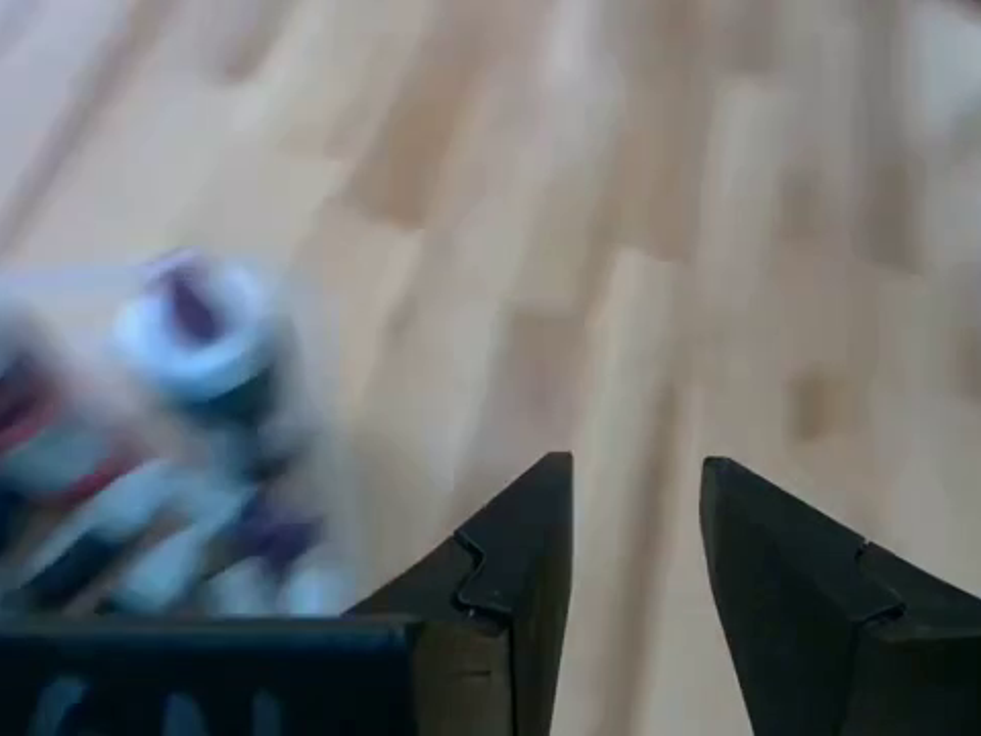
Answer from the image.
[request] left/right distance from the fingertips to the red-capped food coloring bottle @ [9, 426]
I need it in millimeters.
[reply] 155 to the left
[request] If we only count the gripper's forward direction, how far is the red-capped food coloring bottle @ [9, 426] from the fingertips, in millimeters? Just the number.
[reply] 52
